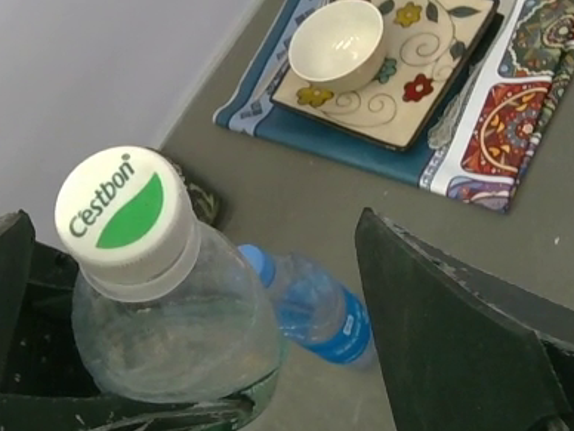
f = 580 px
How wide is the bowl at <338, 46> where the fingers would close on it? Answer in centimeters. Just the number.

11.6

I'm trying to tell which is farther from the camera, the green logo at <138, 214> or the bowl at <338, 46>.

bowl

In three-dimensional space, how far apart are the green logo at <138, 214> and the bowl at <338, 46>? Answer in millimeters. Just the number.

619

